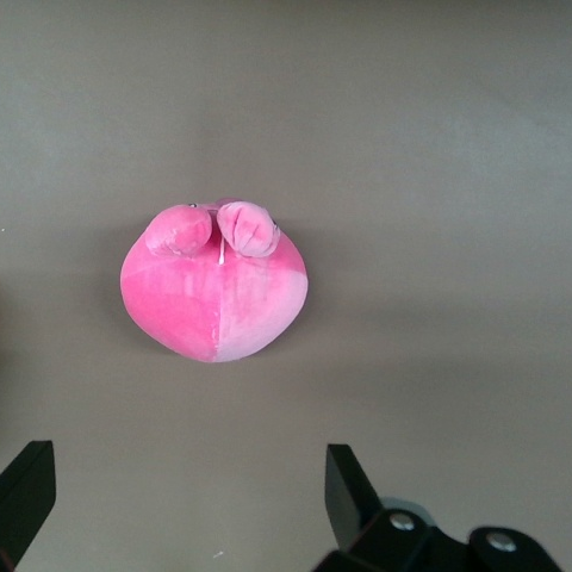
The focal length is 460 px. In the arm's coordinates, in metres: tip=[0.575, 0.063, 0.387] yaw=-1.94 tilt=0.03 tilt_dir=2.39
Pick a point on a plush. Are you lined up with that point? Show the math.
Plush: pixel (213, 279)
Going straight down, the gripper lands at: (214, 313)
Offset right in the image ≈ 0.000 m
Offset up in the image ≈ 0.030 m
Image right, in the arm's axes = (cos(yaw), sin(yaw)) = (cos(-1.94), sin(-1.94)) = (-0.361, -0.933)
Image up, in the arm's axes = (-sin(yaw), cos(yaw)) = (0.933, -0.361)
Move = offset right * image right + offset up * image up = 0.000 * (-0.361, -0.933) + 0.030 * (0.933, -0.361) = (0.028, -0.011) m
Goal = tip + move = (0.575, 0.063) + (0.028, -0.011) = (0.603, 0.052) m
Length of the move = sqrt(0.028^2 + (-0.011)^2) = 0.030 m
Lined up (within 0.02 m)? 0.030 >= 0.02, so no
